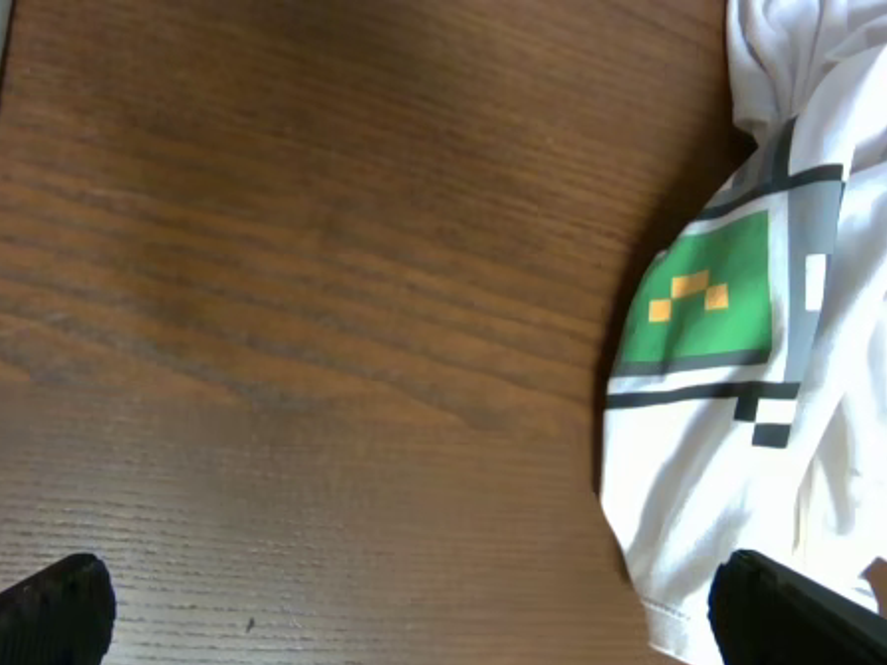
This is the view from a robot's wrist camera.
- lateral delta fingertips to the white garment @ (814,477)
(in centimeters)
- Right by 15.1 cm
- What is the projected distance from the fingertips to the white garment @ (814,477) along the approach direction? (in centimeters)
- 12.7 cm
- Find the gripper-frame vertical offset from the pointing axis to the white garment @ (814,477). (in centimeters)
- Down by 7.5 cm
